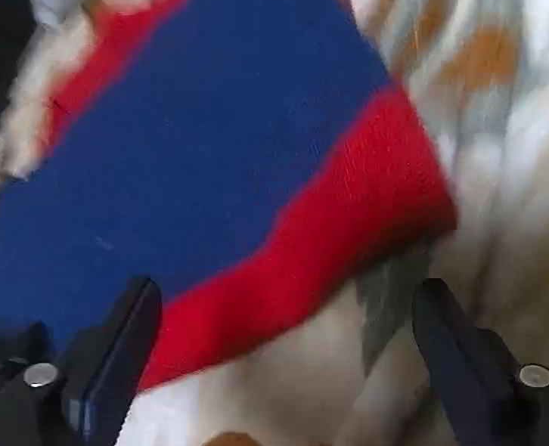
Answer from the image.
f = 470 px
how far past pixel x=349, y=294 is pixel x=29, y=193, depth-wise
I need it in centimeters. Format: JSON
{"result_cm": 21.4}

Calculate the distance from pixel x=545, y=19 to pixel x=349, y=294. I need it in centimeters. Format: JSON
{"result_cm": 10.7}

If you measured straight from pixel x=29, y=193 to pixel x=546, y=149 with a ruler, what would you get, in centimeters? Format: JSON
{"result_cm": 38.4}

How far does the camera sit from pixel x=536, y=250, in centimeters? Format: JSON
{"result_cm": 10.4}

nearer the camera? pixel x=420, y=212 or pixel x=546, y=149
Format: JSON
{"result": "pixel x=546, y=149"}

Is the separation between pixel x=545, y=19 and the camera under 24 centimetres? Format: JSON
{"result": true}

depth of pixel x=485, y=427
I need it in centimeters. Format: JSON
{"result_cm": 6.9}

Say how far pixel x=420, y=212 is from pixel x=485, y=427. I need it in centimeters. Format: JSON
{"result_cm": 7.0}

